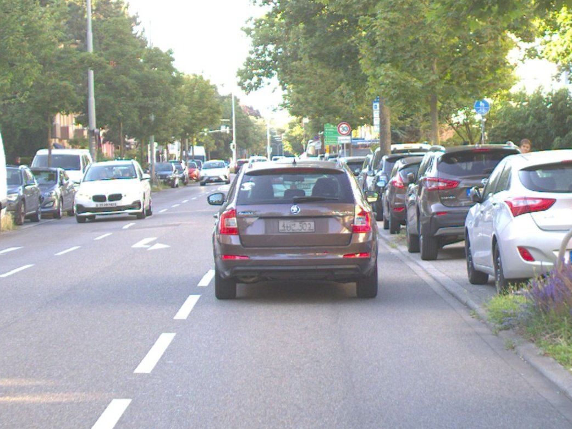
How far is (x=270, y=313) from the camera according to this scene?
58.9 feet

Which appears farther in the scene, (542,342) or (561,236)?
(561,236)

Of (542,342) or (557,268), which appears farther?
(557,268)

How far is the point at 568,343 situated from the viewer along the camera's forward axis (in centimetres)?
1436

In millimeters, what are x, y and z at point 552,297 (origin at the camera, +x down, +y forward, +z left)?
(659, 15036, -2128)

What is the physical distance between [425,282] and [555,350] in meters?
7.46

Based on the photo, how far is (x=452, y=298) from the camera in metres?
19.4

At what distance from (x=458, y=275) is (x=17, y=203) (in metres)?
22.2

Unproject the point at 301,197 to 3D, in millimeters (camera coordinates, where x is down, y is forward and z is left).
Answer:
(-164, 18682, -153)

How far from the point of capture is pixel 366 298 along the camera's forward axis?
64.6 ft

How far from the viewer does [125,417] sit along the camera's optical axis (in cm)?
1107

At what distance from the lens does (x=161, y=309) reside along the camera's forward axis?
1862 centimetres

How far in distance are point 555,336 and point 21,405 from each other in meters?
4.94

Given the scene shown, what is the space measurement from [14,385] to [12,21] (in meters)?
33.6

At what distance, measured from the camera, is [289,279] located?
18791mm

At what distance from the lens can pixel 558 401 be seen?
1168 cm

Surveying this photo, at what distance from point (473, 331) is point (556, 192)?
8.65 ft

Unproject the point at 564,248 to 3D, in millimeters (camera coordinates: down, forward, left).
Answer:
(330, 18072, -2671)

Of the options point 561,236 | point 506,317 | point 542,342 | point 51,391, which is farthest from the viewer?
point 561,236

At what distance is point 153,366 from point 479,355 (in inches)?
98.1

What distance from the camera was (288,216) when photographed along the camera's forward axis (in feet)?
61.4

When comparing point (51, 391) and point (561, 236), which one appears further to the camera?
point (561, 236)

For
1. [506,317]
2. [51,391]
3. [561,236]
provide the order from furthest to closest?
[561,236] → [506,317] → [51,391]
